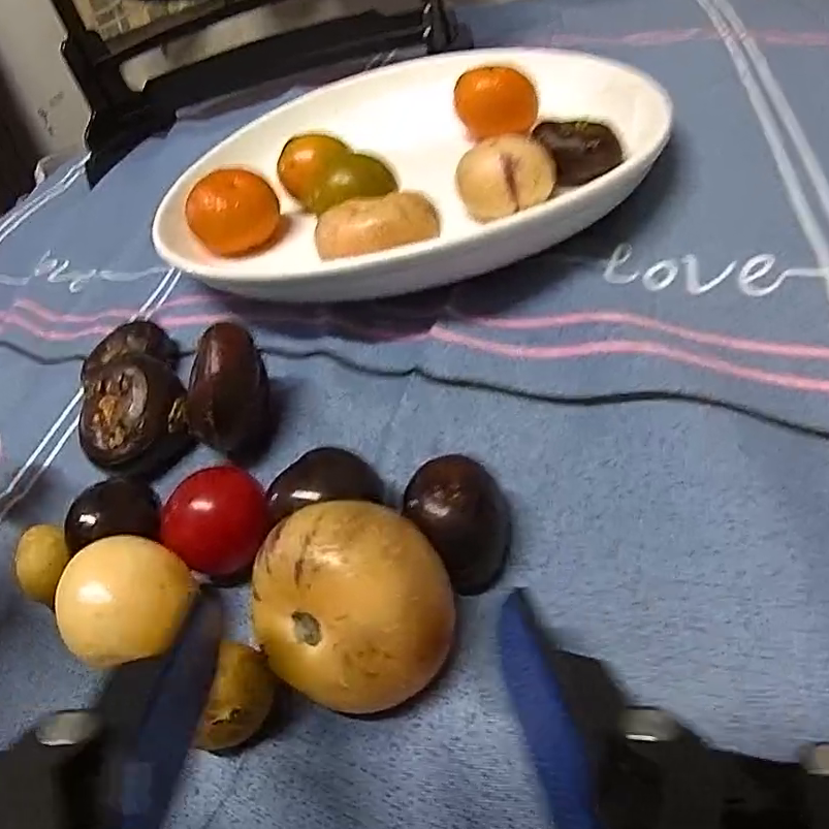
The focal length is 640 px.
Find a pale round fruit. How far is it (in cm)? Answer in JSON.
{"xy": [349, 591], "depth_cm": 11.9}
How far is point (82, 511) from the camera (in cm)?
17.4
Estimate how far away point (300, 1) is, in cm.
99.9
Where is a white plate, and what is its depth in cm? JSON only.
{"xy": [395, 110], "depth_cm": 35.5}
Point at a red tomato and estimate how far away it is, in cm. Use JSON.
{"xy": [217, 511], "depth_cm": 16.2}
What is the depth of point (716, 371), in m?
0.161
